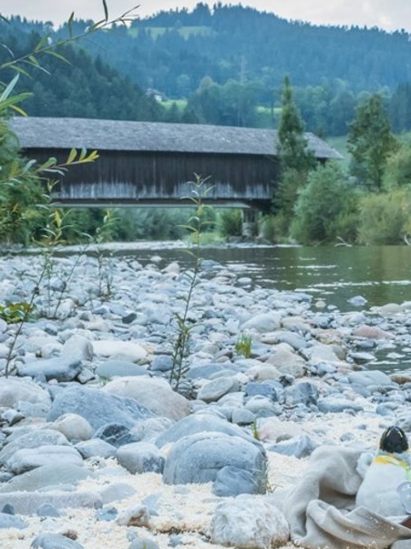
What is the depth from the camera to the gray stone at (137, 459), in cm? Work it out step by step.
Opposite edges: (115, 458), (163, 456)
True size parallel to the image plane ≈ 21.6 cm
Size in the image = √((163 - 115)² + (458 - 456)²) = 48 px
Focal length ≈ 890 px
Depth = focal length · true size / size in the image = 890 · 21.6 / 48 = 400.5 cm
